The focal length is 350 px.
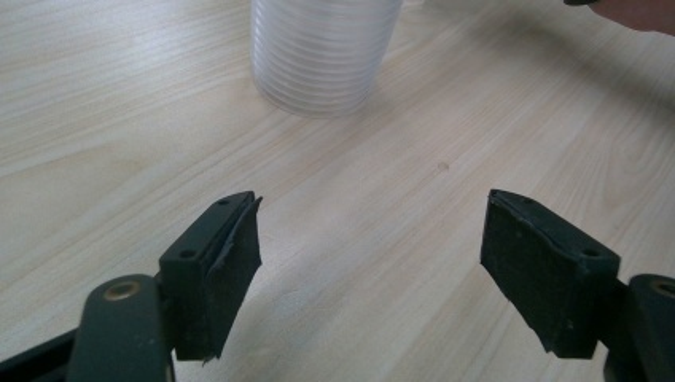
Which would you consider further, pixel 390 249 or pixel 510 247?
pixel 390 249

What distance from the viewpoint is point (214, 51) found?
0.651 ft

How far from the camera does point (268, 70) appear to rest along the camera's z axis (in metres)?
0.174

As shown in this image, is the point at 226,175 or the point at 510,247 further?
the point at 226,175

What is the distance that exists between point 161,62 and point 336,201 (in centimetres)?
12.3

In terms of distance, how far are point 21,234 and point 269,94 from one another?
12.0 cm

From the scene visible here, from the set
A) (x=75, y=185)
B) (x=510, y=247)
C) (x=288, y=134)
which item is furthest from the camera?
(x=288, y=134)

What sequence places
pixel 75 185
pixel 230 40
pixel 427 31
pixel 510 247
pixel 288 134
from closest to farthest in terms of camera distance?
pixel 510 247 < pixel 75 185 < pixel 288 134 < pixel 230 40 < pixel 427 31

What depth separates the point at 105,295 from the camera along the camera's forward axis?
0.063 meters

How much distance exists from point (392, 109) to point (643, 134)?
18.6cm

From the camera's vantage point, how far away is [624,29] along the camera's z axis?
12.73 inches

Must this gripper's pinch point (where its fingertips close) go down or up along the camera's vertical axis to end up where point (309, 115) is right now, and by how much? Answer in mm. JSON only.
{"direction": "up", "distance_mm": 48}

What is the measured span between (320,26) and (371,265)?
103 millimetres

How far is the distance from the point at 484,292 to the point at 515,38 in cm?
21.9

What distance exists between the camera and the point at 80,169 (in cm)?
14.6

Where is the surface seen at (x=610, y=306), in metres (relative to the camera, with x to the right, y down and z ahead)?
(0.054, 0.023, 0.067)

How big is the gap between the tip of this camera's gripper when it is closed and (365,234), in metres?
0.044

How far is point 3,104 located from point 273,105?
120 mm

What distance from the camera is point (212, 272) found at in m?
0.069

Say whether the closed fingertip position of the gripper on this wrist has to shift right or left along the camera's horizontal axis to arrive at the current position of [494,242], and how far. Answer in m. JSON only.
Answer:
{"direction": "right", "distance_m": 0.034}

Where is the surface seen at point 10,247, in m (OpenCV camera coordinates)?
(-0.119, 0.020, 0.125)

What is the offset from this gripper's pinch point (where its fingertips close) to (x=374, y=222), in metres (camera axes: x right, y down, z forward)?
(0.008, 0.007, 0.047)

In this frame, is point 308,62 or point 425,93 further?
point 425,93

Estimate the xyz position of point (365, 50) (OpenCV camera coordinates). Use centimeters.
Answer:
(1.3, -6.6, 16.2)

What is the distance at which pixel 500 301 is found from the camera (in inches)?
5.97

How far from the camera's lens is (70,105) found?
0.529 ft

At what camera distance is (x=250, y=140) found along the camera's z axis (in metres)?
0.171
